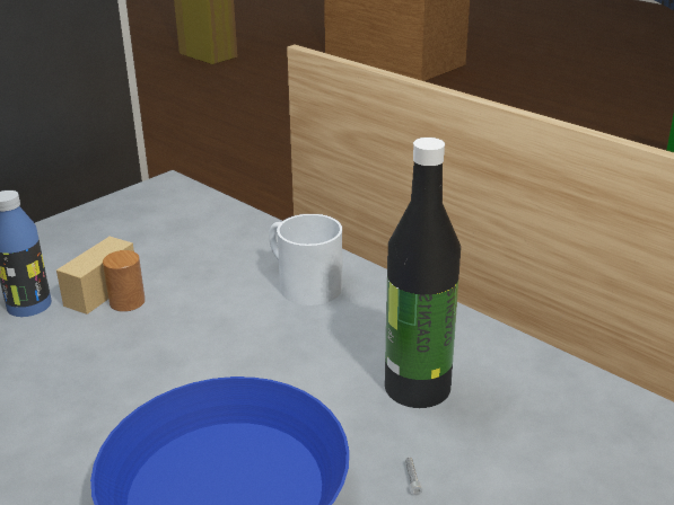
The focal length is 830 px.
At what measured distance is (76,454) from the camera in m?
0.875

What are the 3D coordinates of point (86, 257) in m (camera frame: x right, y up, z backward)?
(-0.325, -0.006, -1.102)

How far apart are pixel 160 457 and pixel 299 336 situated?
0.245 meters

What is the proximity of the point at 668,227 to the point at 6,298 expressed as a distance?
901 mm

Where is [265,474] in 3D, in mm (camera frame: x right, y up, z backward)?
(-70, -220, -842)

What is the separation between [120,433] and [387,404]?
0.285 metres

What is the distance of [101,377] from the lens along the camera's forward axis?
0.982 metres

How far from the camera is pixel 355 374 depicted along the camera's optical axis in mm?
978

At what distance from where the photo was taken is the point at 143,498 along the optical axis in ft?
2.682

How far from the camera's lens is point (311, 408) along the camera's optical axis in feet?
2.871

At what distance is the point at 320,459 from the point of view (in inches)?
33.45

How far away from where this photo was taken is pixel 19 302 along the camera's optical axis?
1.076 metres

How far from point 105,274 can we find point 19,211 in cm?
12.8

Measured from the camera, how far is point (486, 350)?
1.014m

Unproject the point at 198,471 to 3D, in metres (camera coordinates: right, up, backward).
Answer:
(-0.137, -0.218, -0.846)

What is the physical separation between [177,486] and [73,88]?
32.00 inches

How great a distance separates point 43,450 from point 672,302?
2.861 feet

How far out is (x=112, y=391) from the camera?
0.959 metres
